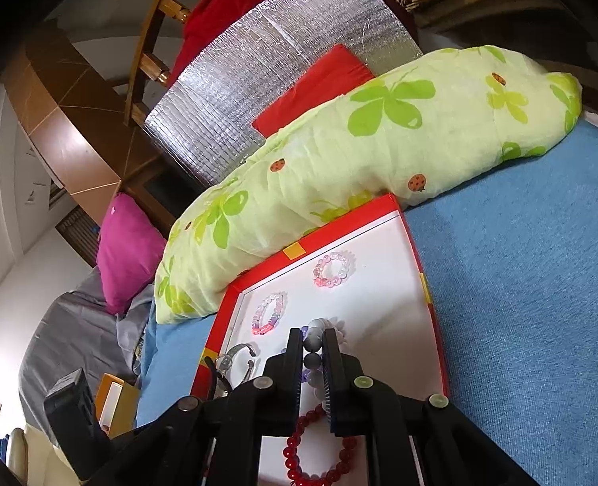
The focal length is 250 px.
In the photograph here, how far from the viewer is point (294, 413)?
0.199 ft

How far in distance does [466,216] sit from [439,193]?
4.1 centimetres

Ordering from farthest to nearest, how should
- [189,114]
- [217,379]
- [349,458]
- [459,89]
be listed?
1. [189,114]
2. [217,379]
3. [459,89]
4. [349,458]

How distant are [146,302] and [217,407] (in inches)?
31.10

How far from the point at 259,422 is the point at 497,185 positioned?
0.880 ft

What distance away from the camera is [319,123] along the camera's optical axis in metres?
0.248

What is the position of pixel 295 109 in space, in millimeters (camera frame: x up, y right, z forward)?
(415, -14, 680)

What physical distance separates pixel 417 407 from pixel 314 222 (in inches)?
8.75

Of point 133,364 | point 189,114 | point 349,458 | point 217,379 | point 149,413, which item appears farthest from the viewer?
point 189,114

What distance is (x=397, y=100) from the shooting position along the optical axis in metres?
0.196

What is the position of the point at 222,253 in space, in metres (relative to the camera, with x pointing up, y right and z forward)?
(-0.012, -0.096, 0.295)

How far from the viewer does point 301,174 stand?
23.3cm

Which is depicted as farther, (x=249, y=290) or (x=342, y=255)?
(x=249, y=290)

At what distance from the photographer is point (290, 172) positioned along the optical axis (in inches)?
9.54

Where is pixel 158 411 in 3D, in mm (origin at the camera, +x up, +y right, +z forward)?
(-293, -261, 309)

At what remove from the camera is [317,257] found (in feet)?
0.936

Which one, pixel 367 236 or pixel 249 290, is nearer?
pixel 367 236

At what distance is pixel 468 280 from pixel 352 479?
159 millimetres

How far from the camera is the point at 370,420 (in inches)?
2.12

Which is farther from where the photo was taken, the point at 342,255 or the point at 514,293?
the point at 342,255

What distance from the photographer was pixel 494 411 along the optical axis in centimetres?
7.6

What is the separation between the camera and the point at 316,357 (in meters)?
0.109

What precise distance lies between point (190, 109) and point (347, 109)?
795 millimetres
